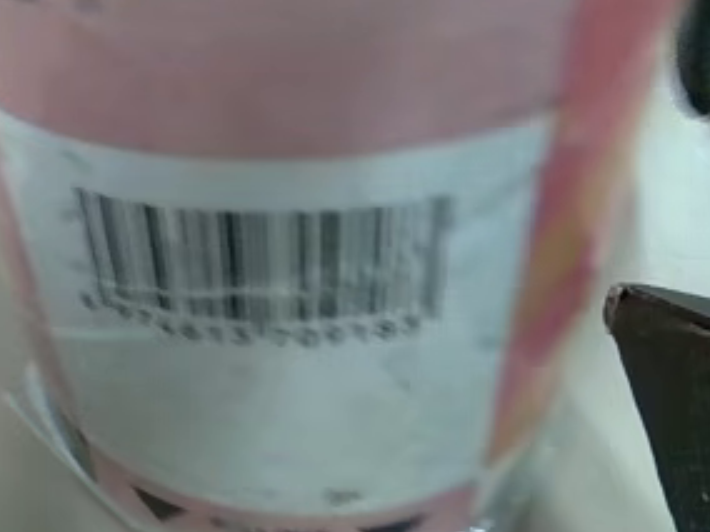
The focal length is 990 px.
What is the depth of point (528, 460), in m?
0.105
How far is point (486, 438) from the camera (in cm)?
8.7
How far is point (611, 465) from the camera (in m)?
0.103
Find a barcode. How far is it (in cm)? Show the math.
Position in the image: (256, 270)
Edges: (89, 256), (444, 264)
Span in pixels = sqrt((444 - 89)^2 + (264 - 256)^2) = 355 px
True span ≈ 2.4 cm
Distance = focal length * true span / span in pixels = 990 * 2.4 / 355 = 6.7 cm
